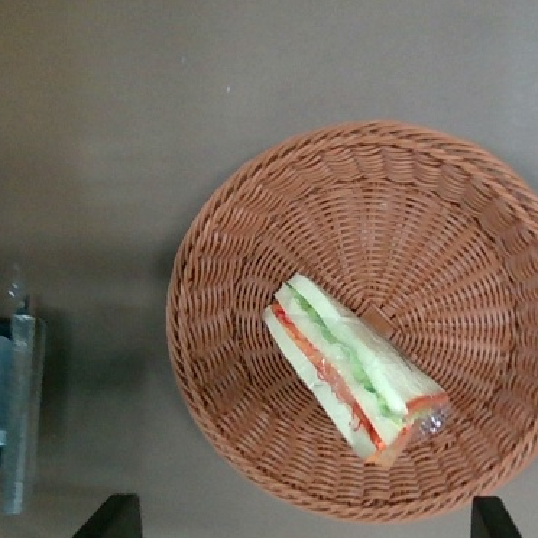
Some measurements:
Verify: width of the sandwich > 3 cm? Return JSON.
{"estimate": true}
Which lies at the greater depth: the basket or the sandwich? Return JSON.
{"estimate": "basket"}
